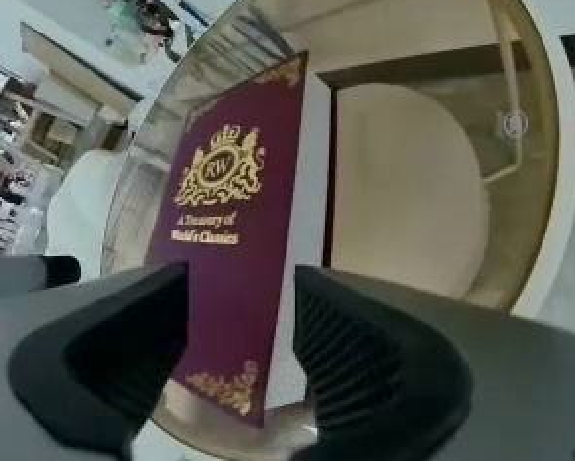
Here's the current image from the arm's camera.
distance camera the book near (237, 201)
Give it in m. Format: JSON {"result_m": 0.19}
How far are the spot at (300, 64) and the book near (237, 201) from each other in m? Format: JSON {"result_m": 0.11}
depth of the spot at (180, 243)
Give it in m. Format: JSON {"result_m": 0.22}
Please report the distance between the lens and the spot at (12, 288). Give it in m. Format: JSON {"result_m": 0.16}
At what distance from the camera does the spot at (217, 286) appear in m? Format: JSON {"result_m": 0.19}
